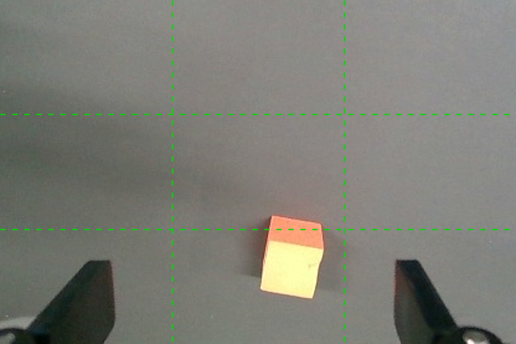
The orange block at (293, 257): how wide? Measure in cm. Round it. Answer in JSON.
{"estimate_cm": 6}

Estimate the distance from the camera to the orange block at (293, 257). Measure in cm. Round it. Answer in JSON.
{"estimate_cm": 52}

